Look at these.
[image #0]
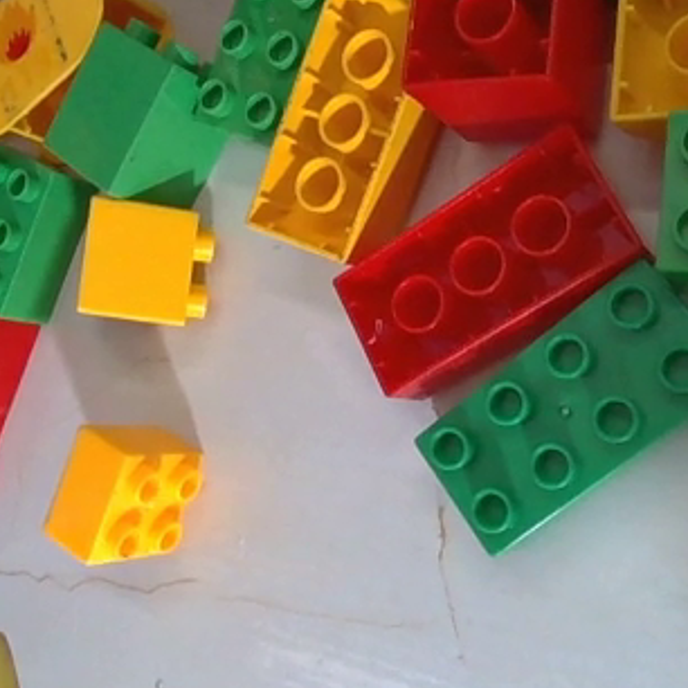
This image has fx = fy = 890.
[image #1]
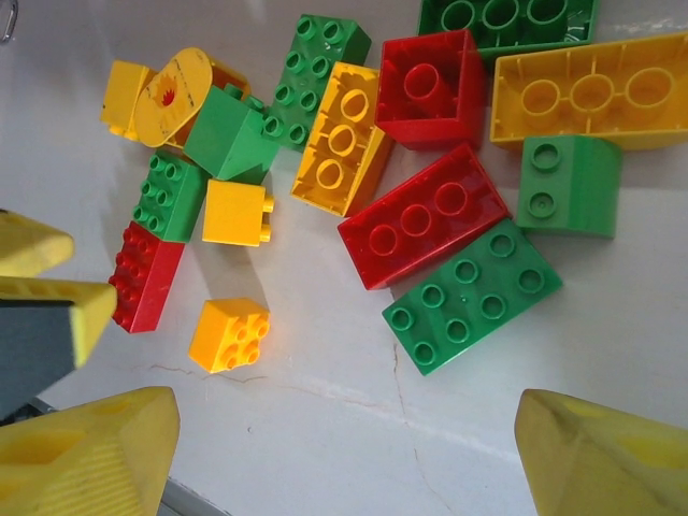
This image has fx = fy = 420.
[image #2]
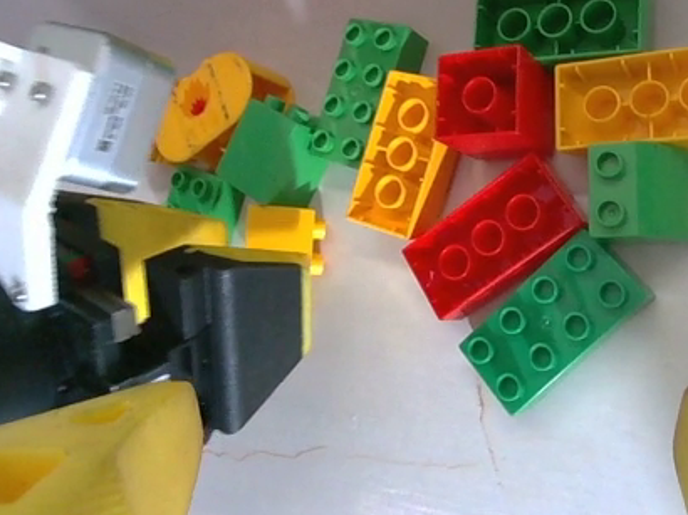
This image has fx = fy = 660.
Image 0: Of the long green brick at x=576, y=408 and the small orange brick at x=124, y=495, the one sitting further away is the small orange brick.
